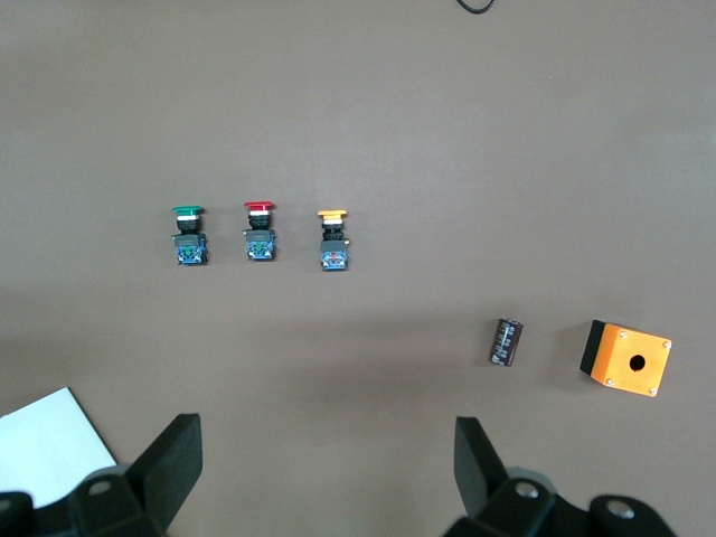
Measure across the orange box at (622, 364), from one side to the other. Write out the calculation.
Physical span ≈ 7.9 cm
Opposite edges: (616, 388), (633, 329)
Span in the image = √((633 − 616)² + (388 − 329)²) = 61 px
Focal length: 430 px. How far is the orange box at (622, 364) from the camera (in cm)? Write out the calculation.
Depth = focal length × physical span ÷ span in the image = 430 × 7.9 ÷ 61 = 55.7 cm
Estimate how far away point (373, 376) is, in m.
0.623
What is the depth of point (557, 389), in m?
0.621
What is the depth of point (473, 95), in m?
0.585
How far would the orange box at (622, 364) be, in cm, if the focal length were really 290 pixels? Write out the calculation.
Depth = focal length × physical span ÷ span in the image = 290 × 7.9 ÷ 61 = 37.6 cm
